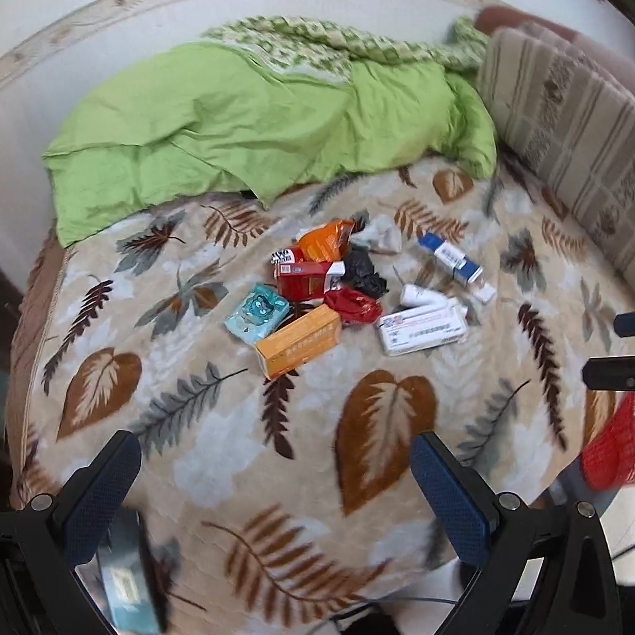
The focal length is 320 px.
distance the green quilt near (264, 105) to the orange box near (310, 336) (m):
0.45
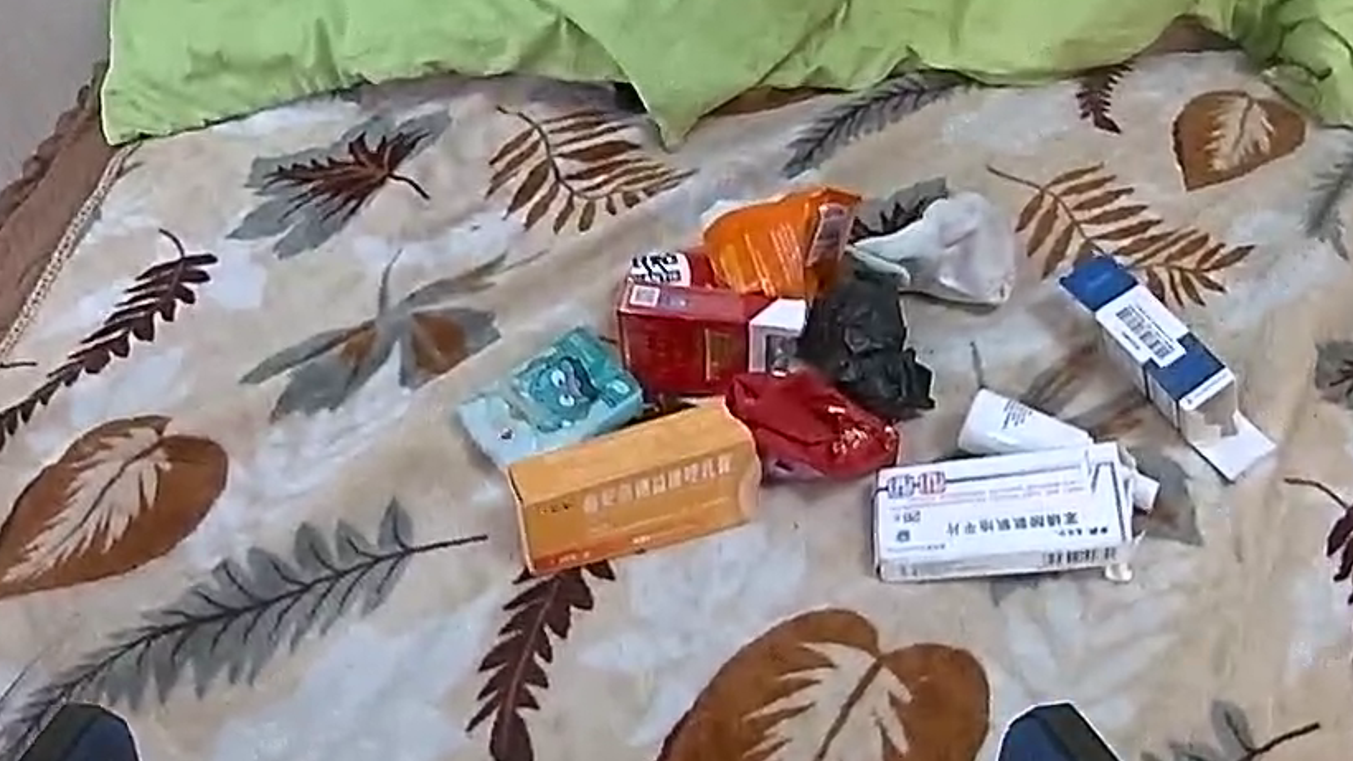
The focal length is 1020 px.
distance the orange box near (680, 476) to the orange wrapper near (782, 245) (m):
0.13
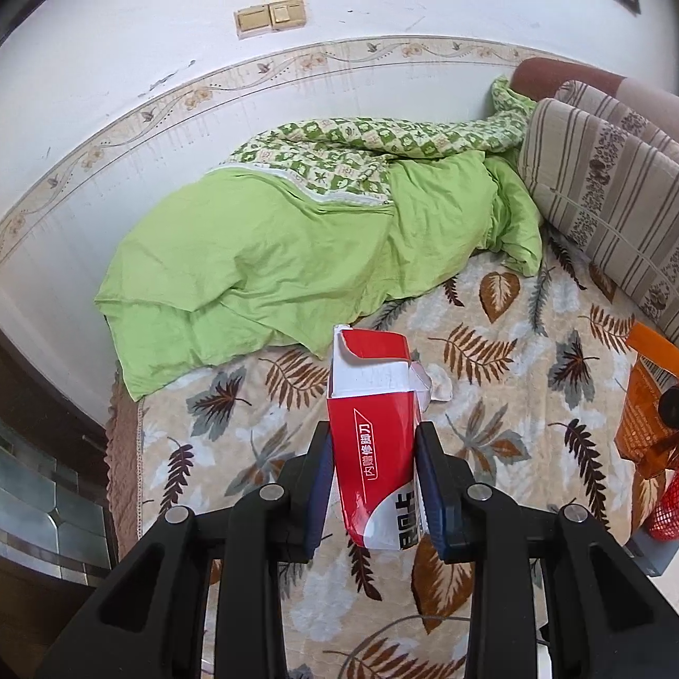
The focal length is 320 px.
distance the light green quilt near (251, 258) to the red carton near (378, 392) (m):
0.51
